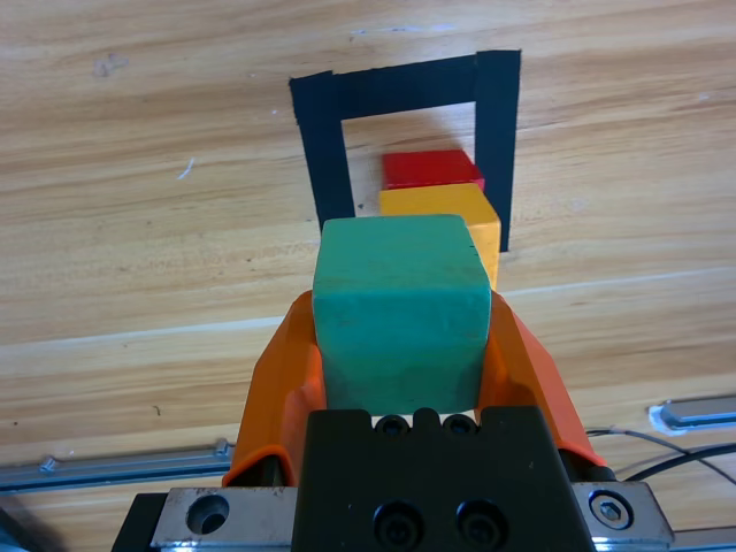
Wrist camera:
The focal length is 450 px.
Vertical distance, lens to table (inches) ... 9
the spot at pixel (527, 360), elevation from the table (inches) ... 6
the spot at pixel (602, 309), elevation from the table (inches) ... 0
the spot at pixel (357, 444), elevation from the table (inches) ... 7
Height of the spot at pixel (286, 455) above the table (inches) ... 6
